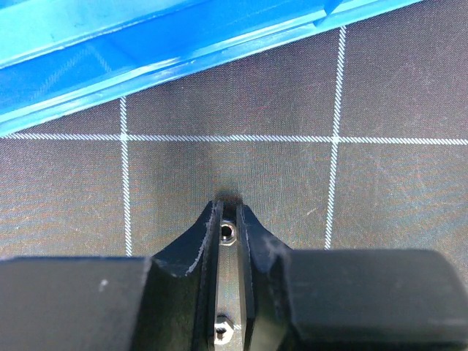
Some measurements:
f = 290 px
> Is the separation between the small silver nut at (223,325) and the tool tip below 10 cm?
yep
> Is the separation between the bright blue rectangular plastic tray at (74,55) and the tool tip below 4.8 cm?
nope
